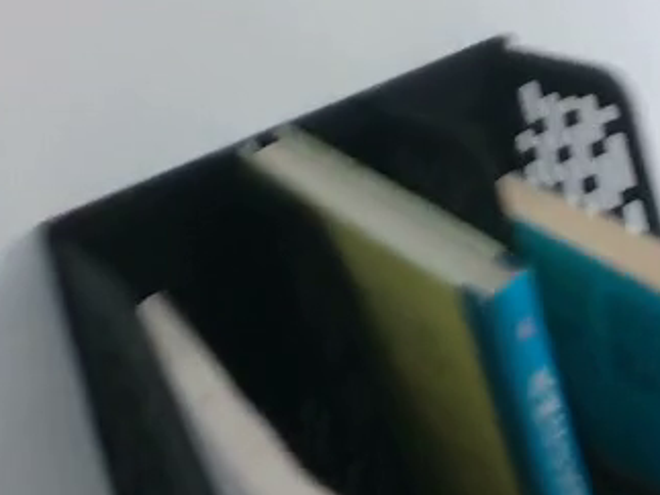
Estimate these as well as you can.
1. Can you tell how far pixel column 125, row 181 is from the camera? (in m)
0.520m
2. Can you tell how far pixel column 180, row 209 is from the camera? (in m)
0.523m
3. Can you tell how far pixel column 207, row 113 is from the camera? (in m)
0.532m
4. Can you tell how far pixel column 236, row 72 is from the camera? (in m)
0.533m
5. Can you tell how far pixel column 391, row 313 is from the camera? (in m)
0.478m
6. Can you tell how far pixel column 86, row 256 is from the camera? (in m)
0.489m
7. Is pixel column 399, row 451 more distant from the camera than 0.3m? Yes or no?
yes
